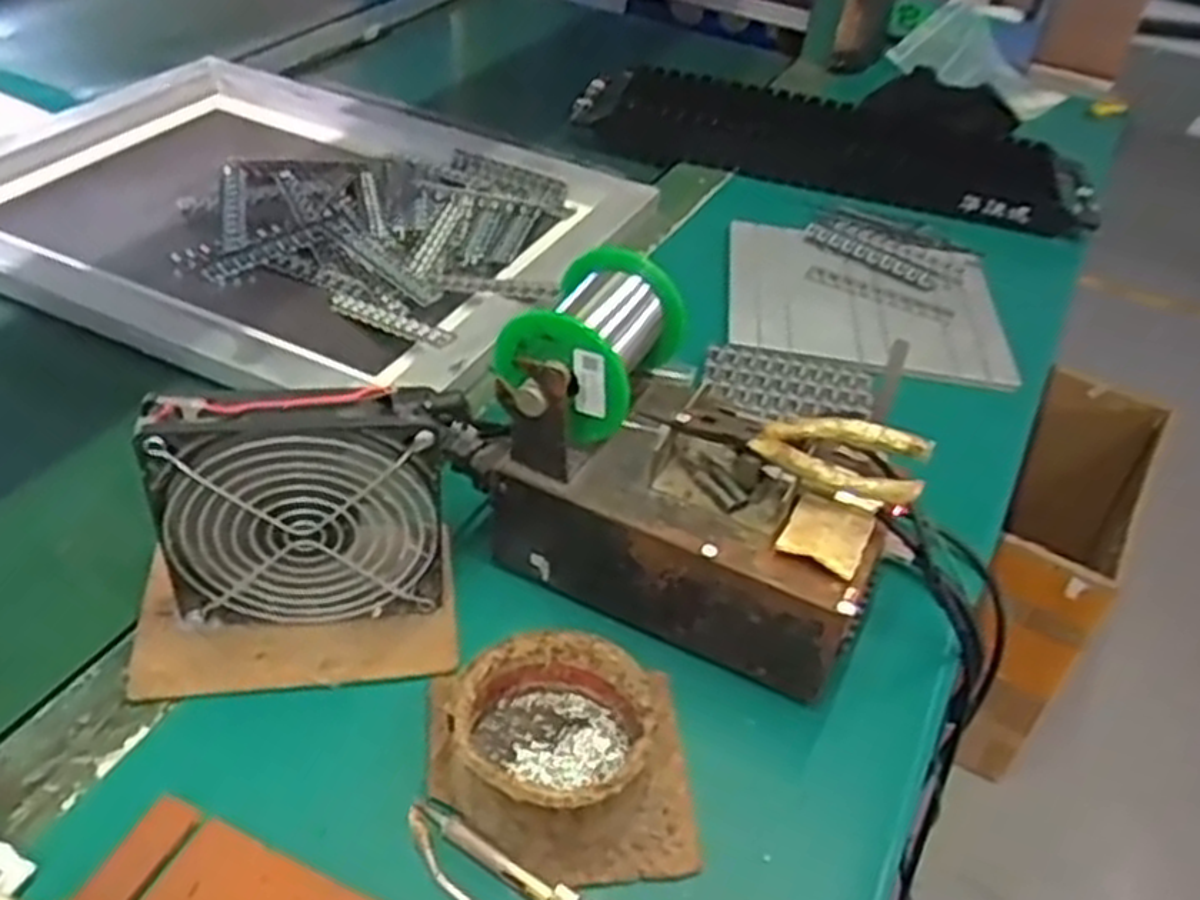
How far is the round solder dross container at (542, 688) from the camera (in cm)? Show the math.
Opposite edges: (446, 718), (654, 718)
Physical span ≈ 8.7 cm
Span in the image = 654 − 446 = 208 px
Focal length ≈ 1030 px
Distance = focal length × physical span ÷ span in the image = 1030 × 8.7 ÷ 208 = 43.1 cm
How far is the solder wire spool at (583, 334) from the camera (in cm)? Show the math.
Opposite edges: (626, 248), (512, 386)
Physical span ≈ 8.6 cm
Span in the image = √((626 − 512)² + (386 − 248)²) = 179 px
Distance = focal length × physical span ÷ span in the image = 1030 × 8.6 ÷ 179 = 49.5 cm
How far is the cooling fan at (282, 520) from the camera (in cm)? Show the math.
Opposite edges: (136, 419), (470, 419)
Physical span ≈ 14.8 cm
Span in the image = 470 − 136 = 334 px
Distance = focal length × physical span ÷ span in the image = 1030 × 14.8 ÷ 334 = 45.6 cm
